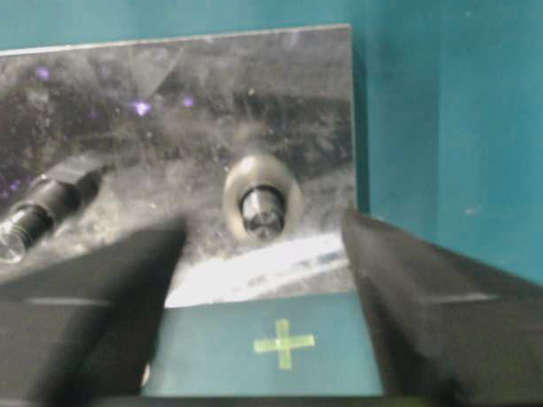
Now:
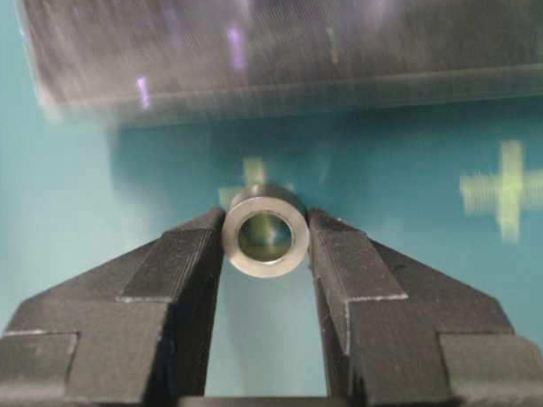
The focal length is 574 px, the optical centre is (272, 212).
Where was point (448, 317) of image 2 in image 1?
on the gripper
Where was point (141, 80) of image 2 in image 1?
hidden
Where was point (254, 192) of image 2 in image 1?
hidden
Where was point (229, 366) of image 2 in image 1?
out of view
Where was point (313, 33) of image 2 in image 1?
hidden
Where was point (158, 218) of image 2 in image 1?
hidden
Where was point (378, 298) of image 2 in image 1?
on the gripper
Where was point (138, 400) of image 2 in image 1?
on the gripper
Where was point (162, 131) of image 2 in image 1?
hidden
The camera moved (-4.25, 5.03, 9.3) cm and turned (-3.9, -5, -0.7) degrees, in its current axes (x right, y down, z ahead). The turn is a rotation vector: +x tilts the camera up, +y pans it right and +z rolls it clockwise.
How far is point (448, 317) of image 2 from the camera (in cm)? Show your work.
Same point in image 1: it moves with the camera, so can't triangulate
Depth ≈ 8.4 cm
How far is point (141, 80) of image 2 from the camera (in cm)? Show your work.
Same point in image 1: hidden, so can't triangulate
Depth ≈ 13.5 cm
